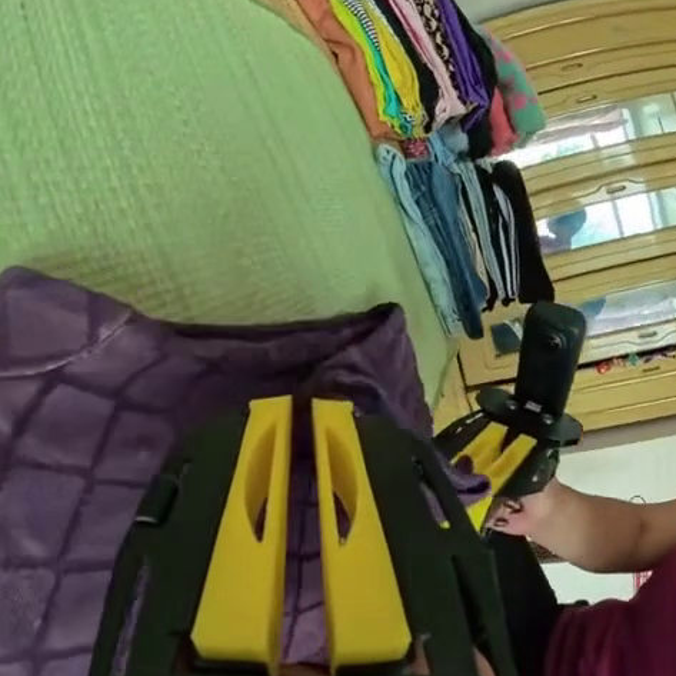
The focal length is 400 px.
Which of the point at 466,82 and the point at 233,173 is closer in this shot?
the point at 233,173

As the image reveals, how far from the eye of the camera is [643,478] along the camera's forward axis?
220.6 centimetres

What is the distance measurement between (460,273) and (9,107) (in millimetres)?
1101

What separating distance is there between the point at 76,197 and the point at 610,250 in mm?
2577

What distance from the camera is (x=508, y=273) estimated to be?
63.13 inches

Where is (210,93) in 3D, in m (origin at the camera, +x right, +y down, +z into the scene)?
(-0.158, -0.333, 0.479)

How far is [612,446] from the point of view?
2245 mm

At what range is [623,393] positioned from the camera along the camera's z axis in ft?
7.21

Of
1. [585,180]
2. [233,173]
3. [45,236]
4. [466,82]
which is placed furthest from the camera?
[585,180]

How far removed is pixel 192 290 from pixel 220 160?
197 millimetres

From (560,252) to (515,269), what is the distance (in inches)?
33.38

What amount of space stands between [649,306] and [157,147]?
8.705ft

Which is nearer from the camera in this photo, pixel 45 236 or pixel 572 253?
pixel 45 236

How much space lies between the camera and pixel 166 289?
1.098ft

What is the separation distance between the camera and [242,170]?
0.49 metres

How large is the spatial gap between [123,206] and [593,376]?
2579mm

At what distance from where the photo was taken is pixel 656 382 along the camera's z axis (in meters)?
2.11

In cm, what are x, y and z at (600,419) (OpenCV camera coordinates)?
(173.4, 45.3, 231.2)

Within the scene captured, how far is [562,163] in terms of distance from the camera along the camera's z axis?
6.610 ft

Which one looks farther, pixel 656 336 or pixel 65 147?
pixel 656 336

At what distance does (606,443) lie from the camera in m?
2.28

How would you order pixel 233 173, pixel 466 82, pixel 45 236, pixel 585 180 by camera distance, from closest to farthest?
pixel 45 236 → pixel 233 173 → pixel 466 82 → pixel 585 180

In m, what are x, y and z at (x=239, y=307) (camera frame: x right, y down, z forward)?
(-0.101, -0.033, 0.414)
